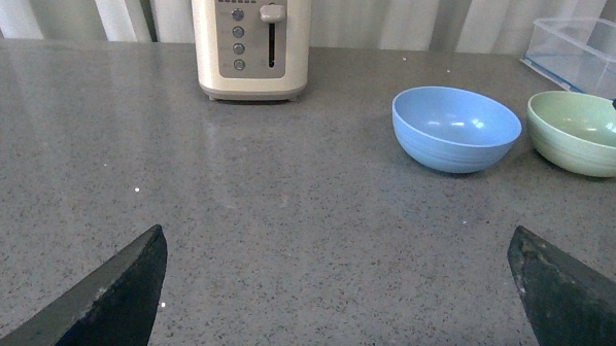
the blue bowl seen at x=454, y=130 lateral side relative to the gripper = Right.
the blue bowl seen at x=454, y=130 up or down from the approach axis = Down.
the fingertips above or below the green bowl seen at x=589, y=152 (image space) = Below.
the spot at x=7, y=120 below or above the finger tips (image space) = Above.
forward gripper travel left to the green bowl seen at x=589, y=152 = 275 mm.
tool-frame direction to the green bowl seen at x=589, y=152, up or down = Down.
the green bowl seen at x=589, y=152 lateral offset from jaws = Right by 285 mm.
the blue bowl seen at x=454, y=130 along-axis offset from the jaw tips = 359 mm.
